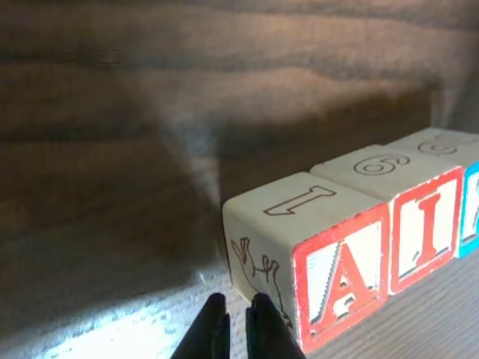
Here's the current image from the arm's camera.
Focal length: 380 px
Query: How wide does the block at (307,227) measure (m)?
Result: The real-world width of the block at (307,227) is close to 0.04m.
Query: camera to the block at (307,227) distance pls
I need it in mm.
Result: The range from the camera to the block at (307,227) is 82mm.
